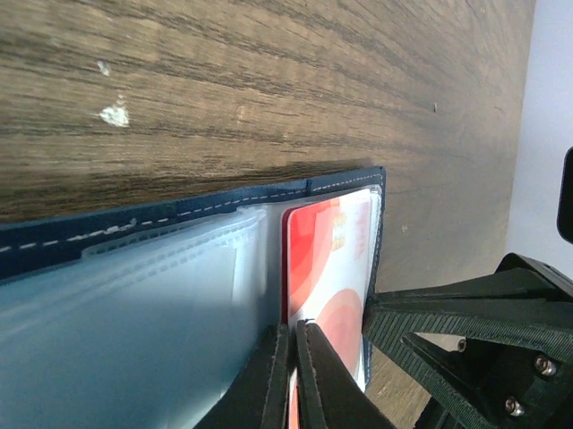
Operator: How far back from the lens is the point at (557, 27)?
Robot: 21.2 in.
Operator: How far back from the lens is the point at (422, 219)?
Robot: 8.4 in.
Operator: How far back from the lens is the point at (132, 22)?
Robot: 2.5 in.
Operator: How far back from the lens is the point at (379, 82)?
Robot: 5.7 in.
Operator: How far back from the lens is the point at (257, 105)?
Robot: 3.6 in.
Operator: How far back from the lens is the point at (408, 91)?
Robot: 6.8 in.
